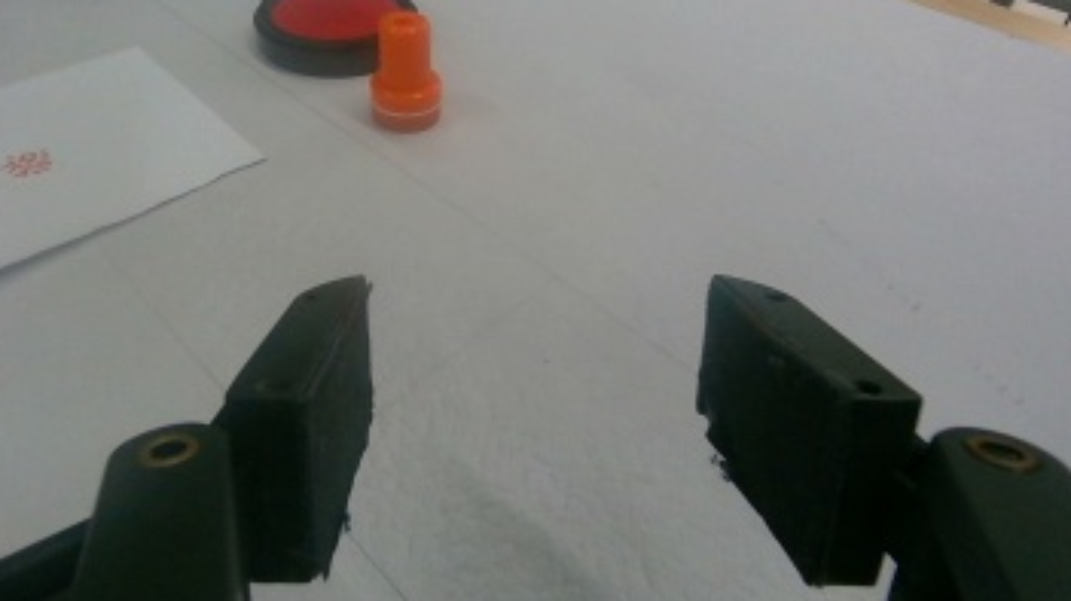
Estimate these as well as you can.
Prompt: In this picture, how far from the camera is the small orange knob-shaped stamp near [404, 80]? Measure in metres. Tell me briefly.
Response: The small orange knob-shaped stamp near [404, 80] is at a depth of 0.234 metres.

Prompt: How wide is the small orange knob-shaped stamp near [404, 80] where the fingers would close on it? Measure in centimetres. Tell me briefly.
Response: The true width of the small orange knob-shaped stamp near [404, 80] is 2.1 centimetres.

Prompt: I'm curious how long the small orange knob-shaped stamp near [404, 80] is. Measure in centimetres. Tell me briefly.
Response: Along its longest axis, the small orange knob-shaped stamp near [404, 80] measures 3.9 centimetres.

